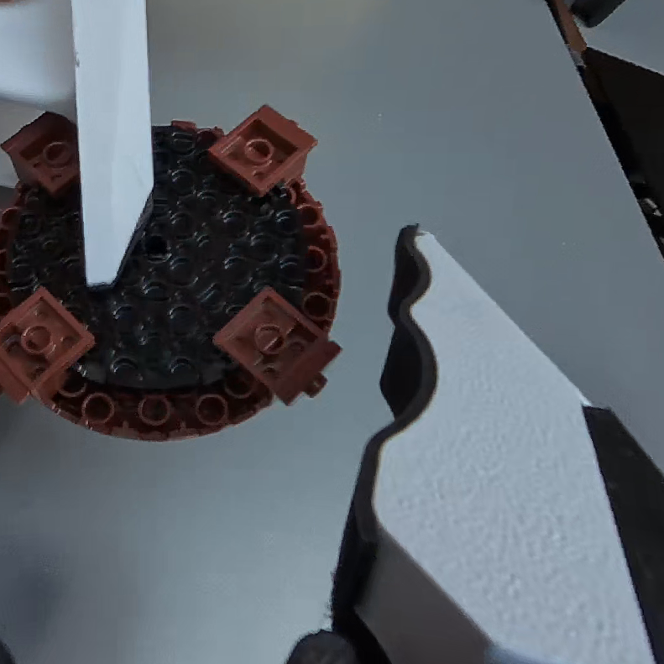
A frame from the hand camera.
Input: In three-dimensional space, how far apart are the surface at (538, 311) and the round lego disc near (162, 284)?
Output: About 8.4 in.
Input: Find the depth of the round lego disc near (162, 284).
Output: About 5.3 in.
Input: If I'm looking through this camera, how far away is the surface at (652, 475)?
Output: About 3.6 in.
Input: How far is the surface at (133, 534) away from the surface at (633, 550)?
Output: About 5.1 in.
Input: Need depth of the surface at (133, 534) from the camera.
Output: About 6.9 in.
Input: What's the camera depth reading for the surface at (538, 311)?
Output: About 12.4 in.
